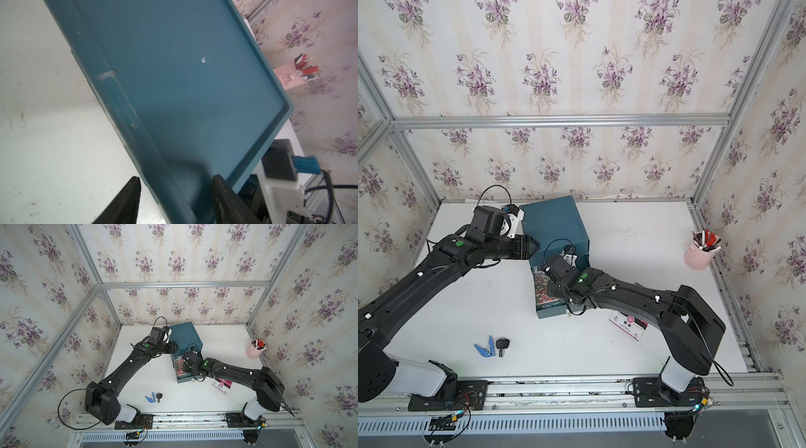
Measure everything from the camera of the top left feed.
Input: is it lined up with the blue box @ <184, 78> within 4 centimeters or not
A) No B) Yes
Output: A
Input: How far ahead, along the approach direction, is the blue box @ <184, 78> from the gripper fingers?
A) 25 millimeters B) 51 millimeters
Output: B
